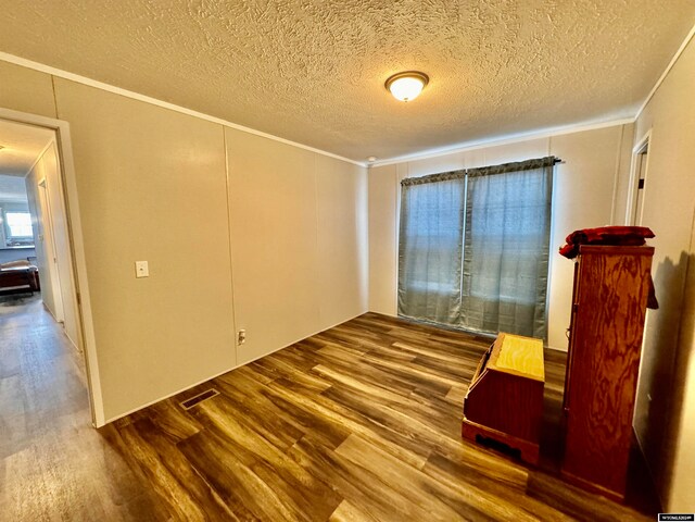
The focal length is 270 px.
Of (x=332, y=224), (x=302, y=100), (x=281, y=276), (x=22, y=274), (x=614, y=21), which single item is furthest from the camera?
(x=22, y=274)

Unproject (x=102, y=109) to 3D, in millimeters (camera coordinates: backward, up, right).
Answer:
(-1881, 1056, -1707)

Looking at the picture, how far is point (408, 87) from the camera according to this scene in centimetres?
183

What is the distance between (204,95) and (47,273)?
4544 millimetres

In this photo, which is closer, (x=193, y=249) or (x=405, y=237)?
(x=193, y=249)

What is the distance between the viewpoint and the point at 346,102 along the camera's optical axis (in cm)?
222

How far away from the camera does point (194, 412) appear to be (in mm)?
2117

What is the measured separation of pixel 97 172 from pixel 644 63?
3.66m

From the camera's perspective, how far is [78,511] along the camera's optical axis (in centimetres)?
137

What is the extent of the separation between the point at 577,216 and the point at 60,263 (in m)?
5.95

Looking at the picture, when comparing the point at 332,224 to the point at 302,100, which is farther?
the point at 332,224

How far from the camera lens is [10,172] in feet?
13.9

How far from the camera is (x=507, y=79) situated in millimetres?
1896

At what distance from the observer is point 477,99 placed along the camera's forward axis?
2.19m

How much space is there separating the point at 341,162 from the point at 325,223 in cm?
96

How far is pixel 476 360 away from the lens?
2912 millimetres

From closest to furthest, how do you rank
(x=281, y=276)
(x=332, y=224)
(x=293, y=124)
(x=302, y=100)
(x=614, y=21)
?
1. (x=614, y=21)
2. (x=302, y=100)
3. (x=293, y=124)
4. (x=281, y=276)
5. (x=332, y=224)

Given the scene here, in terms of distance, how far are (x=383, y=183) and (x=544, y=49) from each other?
2740 millimetres

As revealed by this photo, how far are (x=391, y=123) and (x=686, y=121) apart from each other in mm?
1945

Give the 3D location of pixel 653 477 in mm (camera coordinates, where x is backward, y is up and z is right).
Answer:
(-1486, -1194, 1684)

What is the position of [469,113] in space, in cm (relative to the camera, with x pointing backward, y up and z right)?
(-245, 134, 111)

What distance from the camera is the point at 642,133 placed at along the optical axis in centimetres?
225

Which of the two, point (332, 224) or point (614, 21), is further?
point (332, 224)
